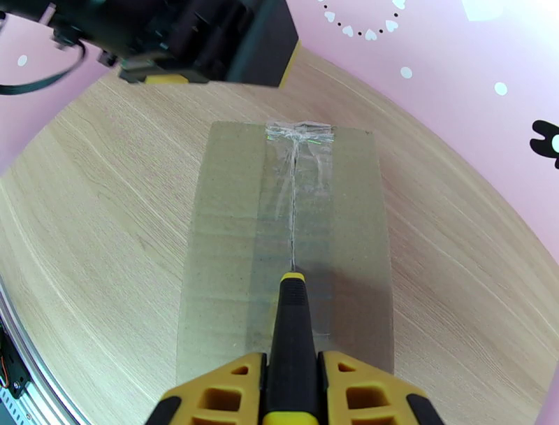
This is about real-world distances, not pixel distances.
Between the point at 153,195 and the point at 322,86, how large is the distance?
13.25 inches

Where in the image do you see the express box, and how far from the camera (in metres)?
(223, 245), 0.173 metres

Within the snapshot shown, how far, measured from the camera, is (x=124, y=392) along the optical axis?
0.832 ft

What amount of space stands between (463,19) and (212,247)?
45.8 centimetres

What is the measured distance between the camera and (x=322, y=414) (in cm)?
6.0

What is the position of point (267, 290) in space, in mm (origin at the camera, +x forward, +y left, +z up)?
(165, 12, -41)

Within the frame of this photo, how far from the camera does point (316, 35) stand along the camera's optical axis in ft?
1.613

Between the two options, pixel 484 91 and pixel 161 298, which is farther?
pixel 484 91

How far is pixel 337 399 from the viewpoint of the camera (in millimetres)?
62

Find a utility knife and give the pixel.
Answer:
[292, 328]

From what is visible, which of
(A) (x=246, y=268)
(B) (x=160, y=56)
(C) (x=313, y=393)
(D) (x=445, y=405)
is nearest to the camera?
(C) (x=313, y=393)

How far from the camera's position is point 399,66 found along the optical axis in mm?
438

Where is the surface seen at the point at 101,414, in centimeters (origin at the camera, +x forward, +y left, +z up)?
(23.2, 23.0, -24.1)

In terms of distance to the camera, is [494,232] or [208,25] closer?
[208,25]

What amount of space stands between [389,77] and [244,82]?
442 mm

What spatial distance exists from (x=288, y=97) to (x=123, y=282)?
373mm

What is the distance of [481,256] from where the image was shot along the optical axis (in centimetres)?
39.5

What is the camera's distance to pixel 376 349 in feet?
0.515

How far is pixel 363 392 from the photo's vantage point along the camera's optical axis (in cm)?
6.9
